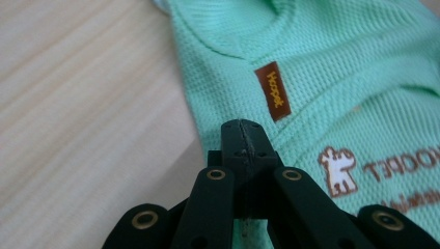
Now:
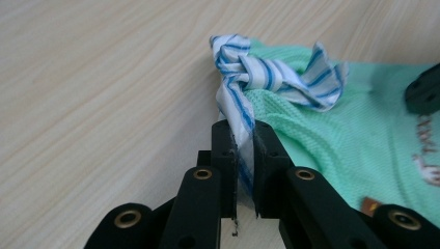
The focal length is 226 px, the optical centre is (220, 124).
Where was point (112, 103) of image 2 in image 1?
[84, 51]
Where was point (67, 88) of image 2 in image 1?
[16, 30]
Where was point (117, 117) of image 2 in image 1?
[93, 72]
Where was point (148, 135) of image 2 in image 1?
[139, 96]
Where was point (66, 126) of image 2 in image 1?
[19, 84]
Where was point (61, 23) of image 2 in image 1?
out of view
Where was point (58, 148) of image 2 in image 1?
[9, 117]
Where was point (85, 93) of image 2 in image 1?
[44, 38]
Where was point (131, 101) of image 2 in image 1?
[111, 48]
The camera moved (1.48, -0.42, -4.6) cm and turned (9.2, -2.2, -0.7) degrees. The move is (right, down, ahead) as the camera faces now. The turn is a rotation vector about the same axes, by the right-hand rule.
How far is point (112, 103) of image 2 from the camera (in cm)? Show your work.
Match in image 1: (84, 51)
Lens distortion: small
With the camera's turn undone = (84, 51) rotated by (-9.2, 2.2, 0.7) degrees = (101, 89)
Shift in y = 89 - 103 = -14 px
Pixels from centre = 89 - 124 = -35 px
Depth = (focal length · move down - pixels from centre · move ahead) / shift = (226 · (-0.42) - (-35) · (-4.6)) / (-14) = (-94.92 - 161) / (-14) = -255.92 / (-14) = 18.3 cm
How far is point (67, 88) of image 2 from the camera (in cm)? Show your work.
Match in image 1: (16, 30)
Lens distortion: small
With the camera's turn undone = (16, 30) rotated by (-9.2, 2.2, 0.7) degrees = (42, 70)
Shift in x = 42 - 67 = -25 px
Pixels from centre = 42 - 220 = -178 px
Depth = (focal length · move right - pixels from centre · move ahead) / shift = (226 · 1.48 - (-178) · (-4.6)) / (-25) = (334.48 - 818.8) / (-25) = -484.32 / (-25) = 19.4 cm
